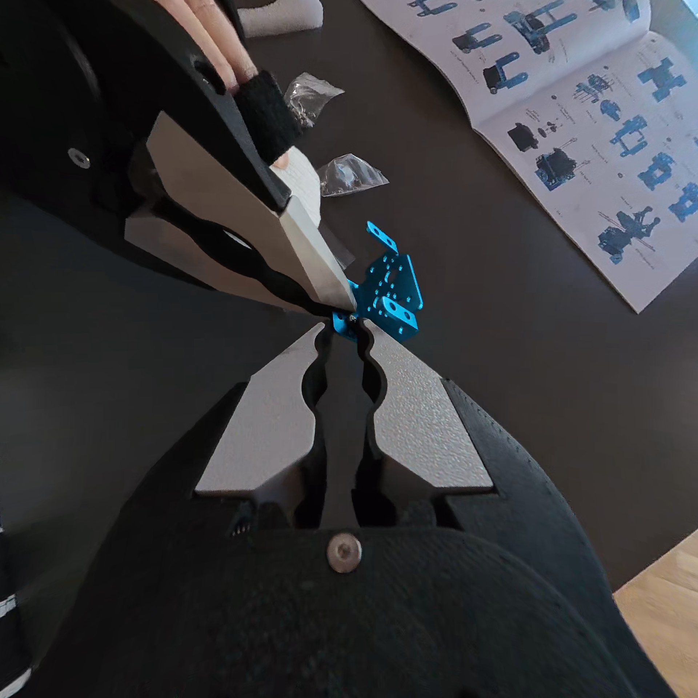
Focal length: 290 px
Seen from the camera, which is farther off, the spot at 49,309 or the spot at 139,224? The spot at 49,309
How much distance separates the camera from the spot at 319,220? 13 centimeters
I want to know how far the spot at 590,80 is from the camera. 29 centimeters
I'm trying to tell which is farther from the camera, the spot at 512,432 or the spot at 402,470. The spot at 512,432
depth from camera for the spot at 661,85 31 centimeters
How far does the spot at 319,220 sit from the spot at 661,85? 44 centimeters
In three-dimensional space, how far apart are the spot at 590,80 and the spot at 49,309? 50 centimeters
